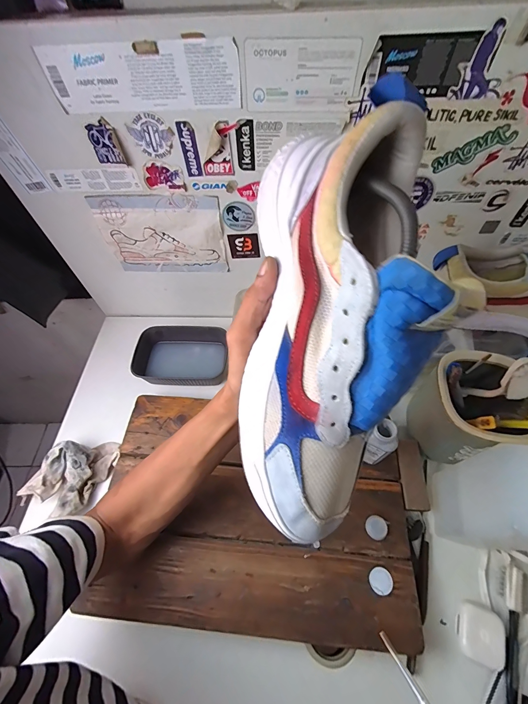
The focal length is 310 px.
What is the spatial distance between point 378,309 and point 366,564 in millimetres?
373

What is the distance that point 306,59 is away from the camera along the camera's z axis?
0.31m

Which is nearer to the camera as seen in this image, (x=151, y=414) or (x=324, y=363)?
(x=324, y=363)

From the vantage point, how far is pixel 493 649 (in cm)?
34.5

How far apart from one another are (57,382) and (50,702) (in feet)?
3.19

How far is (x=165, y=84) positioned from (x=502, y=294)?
47.9 centimetres

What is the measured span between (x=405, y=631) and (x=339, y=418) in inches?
13.41

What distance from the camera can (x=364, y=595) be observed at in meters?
0.36

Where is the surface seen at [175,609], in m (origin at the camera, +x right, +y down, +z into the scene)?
(-0.105, 0.306, 0.364)

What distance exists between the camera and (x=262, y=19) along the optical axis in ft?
0.94

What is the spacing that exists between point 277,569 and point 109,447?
1.066ft

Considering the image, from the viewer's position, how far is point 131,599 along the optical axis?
14.60 inches

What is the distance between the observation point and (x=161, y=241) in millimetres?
504

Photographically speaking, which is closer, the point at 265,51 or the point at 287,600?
the point at 265,51

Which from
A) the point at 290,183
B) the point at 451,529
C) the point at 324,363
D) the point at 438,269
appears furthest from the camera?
the point at 438,269

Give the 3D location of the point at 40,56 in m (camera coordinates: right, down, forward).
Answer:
(-0.234, -0.310, 0.322)

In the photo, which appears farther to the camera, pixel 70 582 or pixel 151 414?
pixel 151 414

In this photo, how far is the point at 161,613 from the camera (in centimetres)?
36.4

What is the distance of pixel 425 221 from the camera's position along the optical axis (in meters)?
0.45

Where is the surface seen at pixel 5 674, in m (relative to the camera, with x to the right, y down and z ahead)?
(-0.186, 0.233, 0.221)

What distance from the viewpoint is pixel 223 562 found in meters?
0.39

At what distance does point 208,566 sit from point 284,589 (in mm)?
98

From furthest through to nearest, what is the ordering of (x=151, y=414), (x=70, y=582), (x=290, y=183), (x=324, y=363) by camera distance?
(x=151, y=414), (x=70, y=582), (x=290, y=183), (x=324, y=363)
